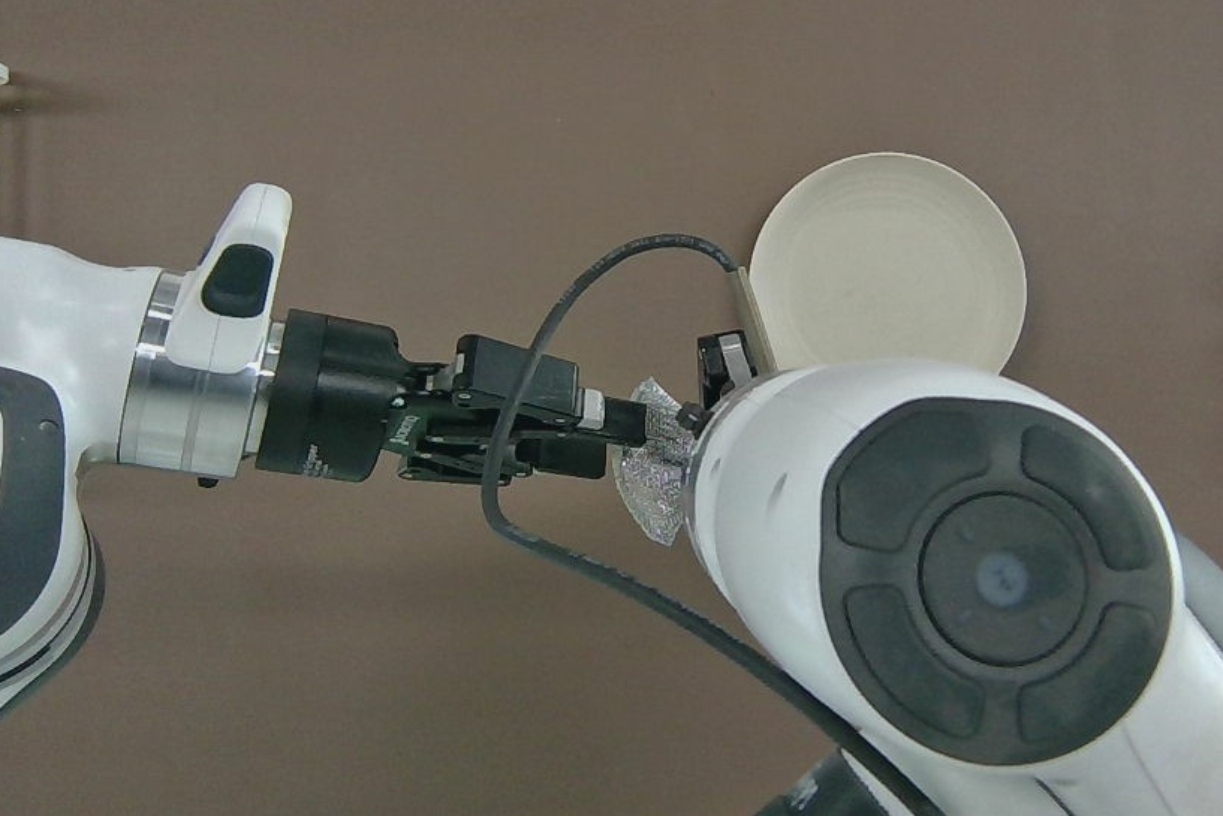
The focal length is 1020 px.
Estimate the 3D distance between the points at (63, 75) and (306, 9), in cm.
21.6
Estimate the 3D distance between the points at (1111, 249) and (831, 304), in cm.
24.3
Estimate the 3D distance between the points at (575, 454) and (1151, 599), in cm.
37.5
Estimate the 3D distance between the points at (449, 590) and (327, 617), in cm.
10.0
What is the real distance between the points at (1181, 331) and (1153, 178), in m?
0.13
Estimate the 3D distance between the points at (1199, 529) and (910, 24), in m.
0.48
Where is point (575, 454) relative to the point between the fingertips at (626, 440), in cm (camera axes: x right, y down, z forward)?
-2.8, 0.8, 1.1
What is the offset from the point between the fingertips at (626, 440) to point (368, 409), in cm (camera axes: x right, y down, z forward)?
-10.7, -2.3, -7.8
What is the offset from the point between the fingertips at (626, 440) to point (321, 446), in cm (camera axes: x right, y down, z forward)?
-12.8, -0.7, -8.0
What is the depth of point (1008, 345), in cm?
83.8
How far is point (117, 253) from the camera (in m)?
0.86
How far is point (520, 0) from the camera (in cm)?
88.9
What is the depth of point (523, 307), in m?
0.86
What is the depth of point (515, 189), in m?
0.87
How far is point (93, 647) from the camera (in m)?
0.82
